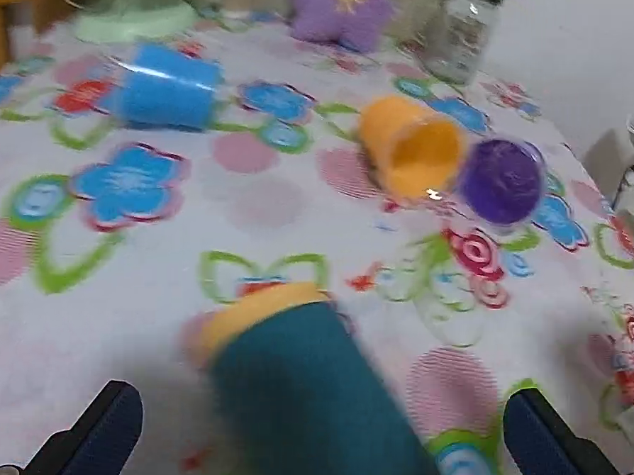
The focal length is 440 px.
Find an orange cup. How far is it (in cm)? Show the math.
Pixel: (412, 156)
Edges: (393, 94), (438, 196)
Apparent size = sqrt((438 - 393)^2 + (196 - 94)^2) = 111 px
Real size ≈ 9.1 cm
Depth = focal length * real size / apparent size = 440 * 9.1 / 111 = 36.1 cm
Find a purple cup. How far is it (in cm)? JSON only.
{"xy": [504, 181], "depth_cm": 34.5}
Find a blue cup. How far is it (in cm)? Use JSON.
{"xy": [167, 96], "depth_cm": 30.0}
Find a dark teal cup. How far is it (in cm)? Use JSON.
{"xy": [316, 418], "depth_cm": 15.0}
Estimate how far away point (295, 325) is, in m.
0.168
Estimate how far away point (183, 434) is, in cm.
18.4
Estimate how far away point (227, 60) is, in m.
0.444
